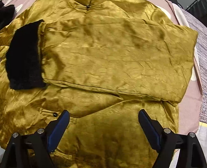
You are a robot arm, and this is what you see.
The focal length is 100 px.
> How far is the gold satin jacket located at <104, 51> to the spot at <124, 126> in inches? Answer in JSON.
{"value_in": 5.6}
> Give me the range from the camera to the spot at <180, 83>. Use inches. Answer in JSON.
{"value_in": 6.0}
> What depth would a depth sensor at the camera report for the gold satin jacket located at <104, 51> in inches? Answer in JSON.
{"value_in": 6.9}
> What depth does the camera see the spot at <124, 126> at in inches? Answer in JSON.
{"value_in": 6.8}
